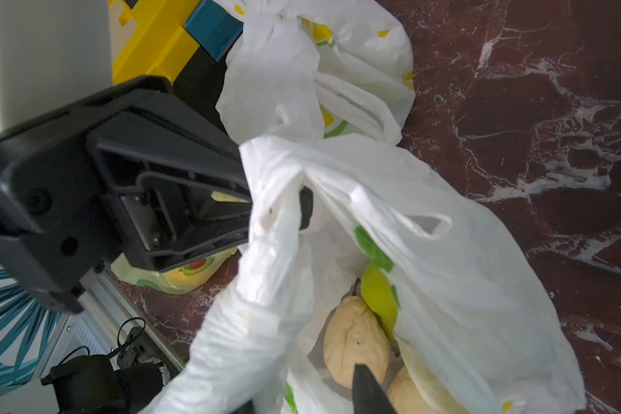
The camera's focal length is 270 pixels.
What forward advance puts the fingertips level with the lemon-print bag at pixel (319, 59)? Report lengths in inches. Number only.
8.3
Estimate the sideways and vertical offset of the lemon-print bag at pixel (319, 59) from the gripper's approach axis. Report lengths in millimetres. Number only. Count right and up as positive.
(+12, +107)
